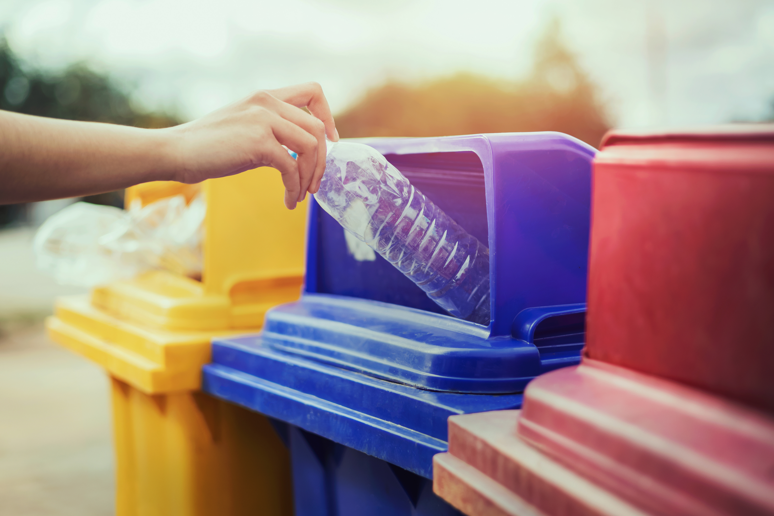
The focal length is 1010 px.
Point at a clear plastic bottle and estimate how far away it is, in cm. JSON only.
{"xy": [406, 230], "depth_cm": 124.1}
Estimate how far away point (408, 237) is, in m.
1.240
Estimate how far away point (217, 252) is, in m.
1.590
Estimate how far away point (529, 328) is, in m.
1.149
